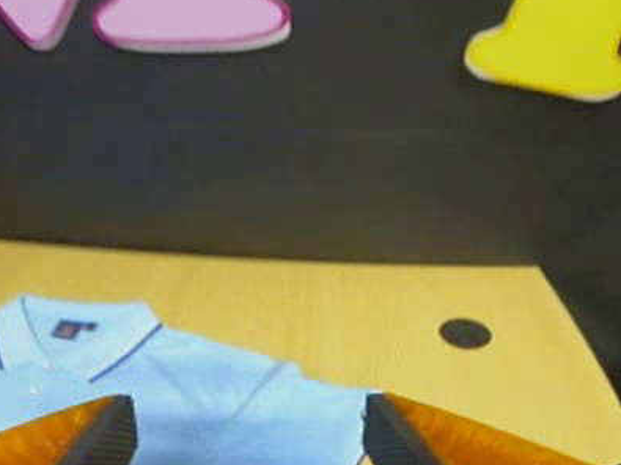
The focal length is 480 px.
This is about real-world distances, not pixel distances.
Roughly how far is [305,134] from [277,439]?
0.309 m

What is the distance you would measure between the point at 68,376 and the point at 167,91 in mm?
308

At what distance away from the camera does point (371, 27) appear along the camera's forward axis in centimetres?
35.9

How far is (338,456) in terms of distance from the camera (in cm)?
34.7

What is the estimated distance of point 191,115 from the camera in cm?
41.8

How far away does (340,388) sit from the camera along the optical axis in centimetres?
41.3

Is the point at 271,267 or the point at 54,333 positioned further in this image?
the point at 271,267

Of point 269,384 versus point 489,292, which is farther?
point 489,292

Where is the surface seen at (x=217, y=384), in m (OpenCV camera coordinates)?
(-0.079, 0.153, 0.399)

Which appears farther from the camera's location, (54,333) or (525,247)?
(525,247)

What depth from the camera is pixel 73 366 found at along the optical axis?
0.382 metres

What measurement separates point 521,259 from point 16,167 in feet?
2.052

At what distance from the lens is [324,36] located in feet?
1.194

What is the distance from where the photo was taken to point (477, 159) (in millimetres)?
466

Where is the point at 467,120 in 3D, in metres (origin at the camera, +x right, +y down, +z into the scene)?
(0.155, -0.121, 0.429)

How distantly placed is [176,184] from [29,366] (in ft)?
0.851

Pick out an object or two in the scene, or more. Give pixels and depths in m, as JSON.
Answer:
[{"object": "wooden table", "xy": [338, 296], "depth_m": 0.535}, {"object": "light blue polo shirt", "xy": [173, 435], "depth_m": 0.343}]

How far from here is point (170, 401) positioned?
373 mm
